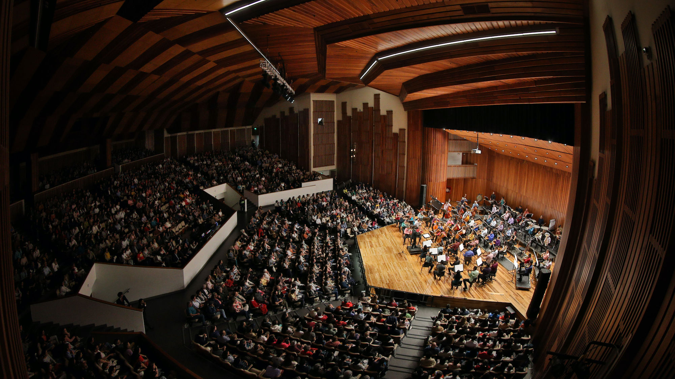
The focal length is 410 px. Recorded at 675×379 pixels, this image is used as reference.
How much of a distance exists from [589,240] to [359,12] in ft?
15.1

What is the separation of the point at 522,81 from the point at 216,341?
24.0 feet

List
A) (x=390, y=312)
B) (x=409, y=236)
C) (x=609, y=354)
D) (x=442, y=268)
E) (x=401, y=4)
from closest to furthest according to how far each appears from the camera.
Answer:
(x=609, y=354) → (x=401, y=4) → (x=390, y=312) → (x=442, y=268) → (x=409, y=236)

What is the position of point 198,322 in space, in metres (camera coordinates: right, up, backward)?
(-2.50, -2.39, -7.28)

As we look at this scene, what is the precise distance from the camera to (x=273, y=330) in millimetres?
6797

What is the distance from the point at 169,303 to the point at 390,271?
5.18 meters

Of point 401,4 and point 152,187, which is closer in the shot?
point 401,4

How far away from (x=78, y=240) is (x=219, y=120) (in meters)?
11.2

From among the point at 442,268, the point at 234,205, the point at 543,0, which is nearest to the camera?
the point at 543,0

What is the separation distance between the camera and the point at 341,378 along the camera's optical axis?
217 inches

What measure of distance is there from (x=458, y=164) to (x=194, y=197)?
34.3 feet

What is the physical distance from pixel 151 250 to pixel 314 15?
6.22 metres

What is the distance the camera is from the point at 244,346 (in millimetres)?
6258

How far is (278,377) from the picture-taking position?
5652 millimetres

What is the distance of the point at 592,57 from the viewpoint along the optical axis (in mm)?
5246

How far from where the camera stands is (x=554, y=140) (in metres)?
8.27

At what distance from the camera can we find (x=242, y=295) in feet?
26.3

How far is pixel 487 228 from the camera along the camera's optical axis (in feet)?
39.2

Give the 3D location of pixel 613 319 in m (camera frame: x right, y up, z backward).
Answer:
(2.60, -1.22, -3.83)

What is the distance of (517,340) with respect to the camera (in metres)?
6.66

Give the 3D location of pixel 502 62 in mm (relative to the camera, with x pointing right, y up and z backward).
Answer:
(2995, 2314, -7375)

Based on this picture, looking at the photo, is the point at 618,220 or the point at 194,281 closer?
the point at 618,220
